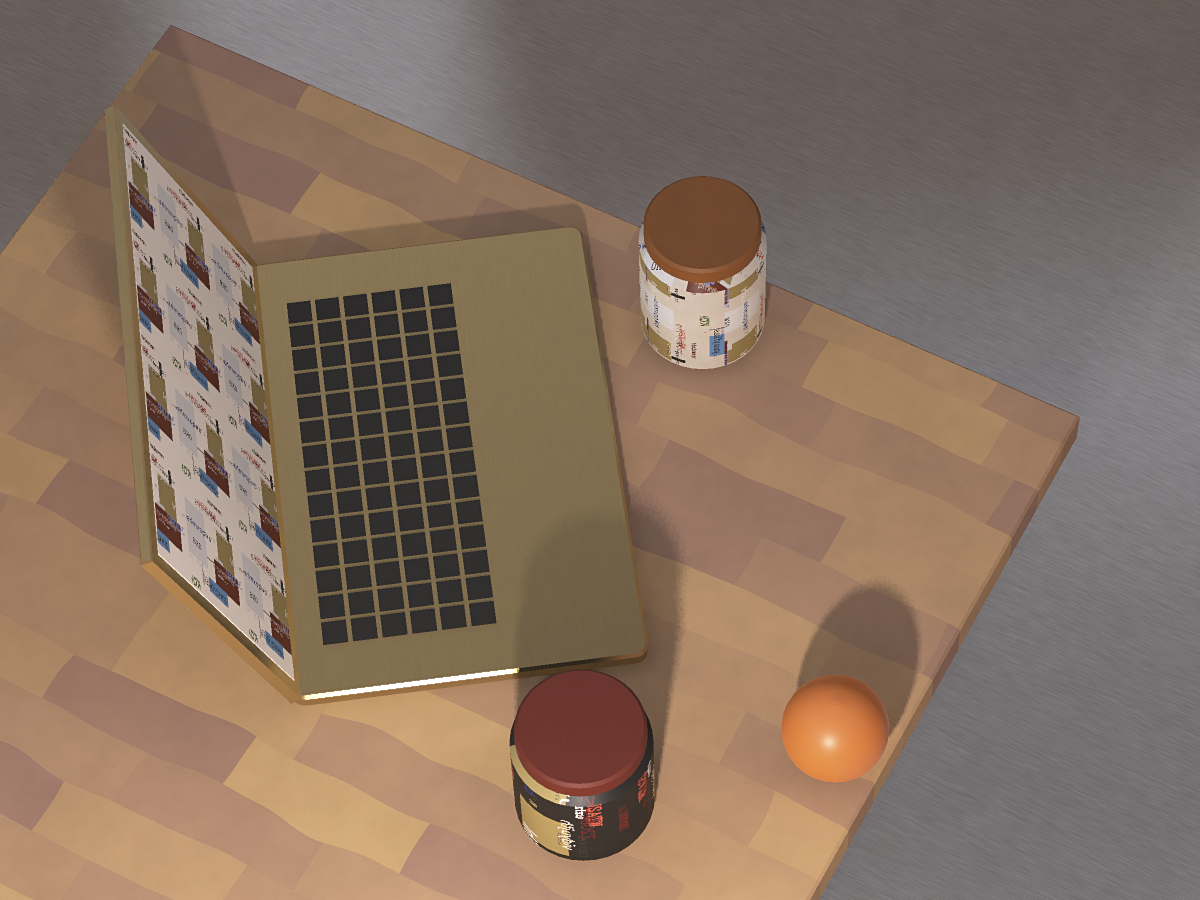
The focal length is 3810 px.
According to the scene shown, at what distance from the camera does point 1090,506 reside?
129.04 inches

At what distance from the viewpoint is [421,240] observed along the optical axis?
8.533 ft

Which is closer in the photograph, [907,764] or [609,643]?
[609,643]

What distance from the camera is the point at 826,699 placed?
2.335 metres

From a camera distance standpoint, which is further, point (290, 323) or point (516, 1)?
point (516, 1)

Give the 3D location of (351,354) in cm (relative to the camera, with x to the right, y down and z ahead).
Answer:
(-16.5, -6.4, 253.8)

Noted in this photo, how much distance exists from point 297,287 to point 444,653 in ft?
0.985

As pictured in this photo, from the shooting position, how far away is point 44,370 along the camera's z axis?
255.3 centimetres

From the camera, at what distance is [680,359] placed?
252.9cm

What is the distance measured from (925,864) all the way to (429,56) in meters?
0.932

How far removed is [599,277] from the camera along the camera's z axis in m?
2.582

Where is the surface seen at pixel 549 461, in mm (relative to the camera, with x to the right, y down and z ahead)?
(-33, 8, 2492)

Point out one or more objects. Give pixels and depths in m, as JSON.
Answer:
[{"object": "jar", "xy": [582, 765], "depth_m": 2.277}]

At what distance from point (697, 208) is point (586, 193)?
1.000 metres

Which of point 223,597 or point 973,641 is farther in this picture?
point 973,641

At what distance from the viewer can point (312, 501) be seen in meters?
2.480

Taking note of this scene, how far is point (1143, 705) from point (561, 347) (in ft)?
2.773

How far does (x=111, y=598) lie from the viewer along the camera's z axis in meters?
2.461
